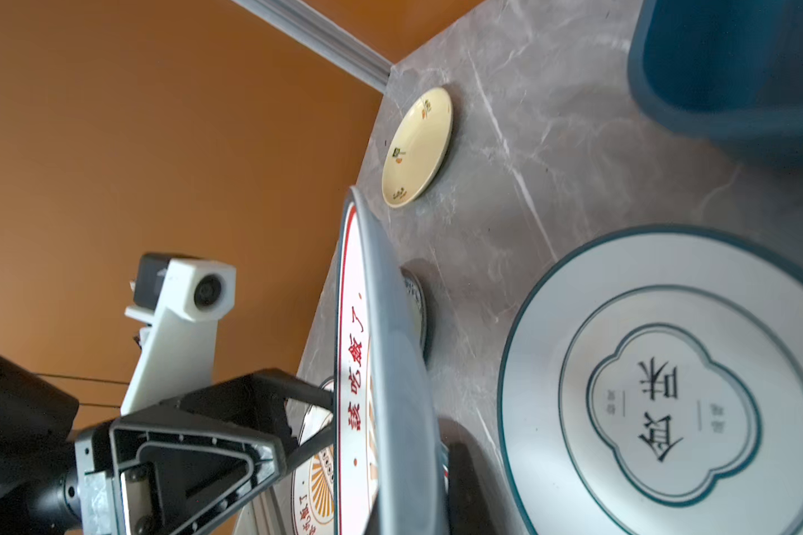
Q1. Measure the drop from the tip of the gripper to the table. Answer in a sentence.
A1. The tool tip's height over the table is 158 mm.

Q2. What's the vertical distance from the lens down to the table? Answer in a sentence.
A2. The camera is 222 mm above the table.

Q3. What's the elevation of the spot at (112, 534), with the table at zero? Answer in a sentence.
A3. Relative to the table, the height of the spot at (112, 534) is 210 mm.

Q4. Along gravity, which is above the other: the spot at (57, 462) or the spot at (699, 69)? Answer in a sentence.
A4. Of the spot at (57, 462) and the spot at (699, 69), the spot at (57, 462) is higher.

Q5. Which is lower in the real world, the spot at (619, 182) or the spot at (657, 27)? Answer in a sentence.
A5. The one that's lower is the spot at (619, 182).

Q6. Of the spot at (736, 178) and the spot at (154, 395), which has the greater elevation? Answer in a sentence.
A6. The one that's higher is the spot at (154, 395).

